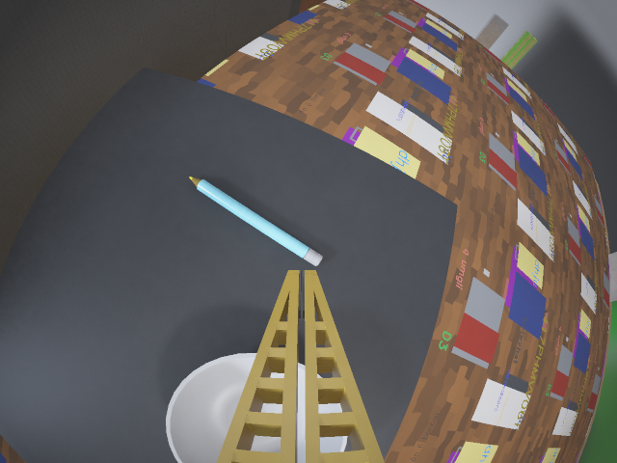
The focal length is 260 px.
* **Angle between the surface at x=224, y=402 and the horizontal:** 2°
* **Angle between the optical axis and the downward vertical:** 22°
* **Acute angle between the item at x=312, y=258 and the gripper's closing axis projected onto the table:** 31°
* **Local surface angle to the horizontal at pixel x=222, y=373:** 48°
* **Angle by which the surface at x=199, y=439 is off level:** 47°
